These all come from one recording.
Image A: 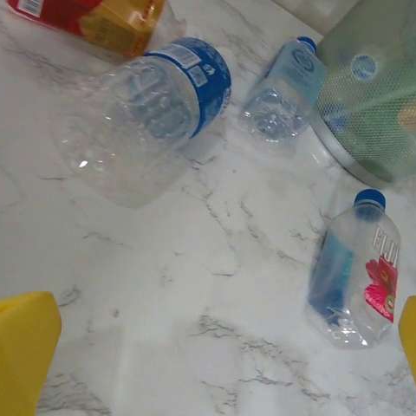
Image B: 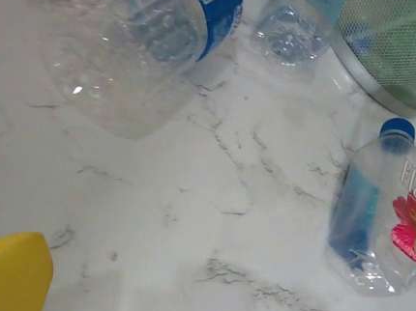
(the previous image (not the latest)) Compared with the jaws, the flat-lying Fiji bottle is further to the right in the image.
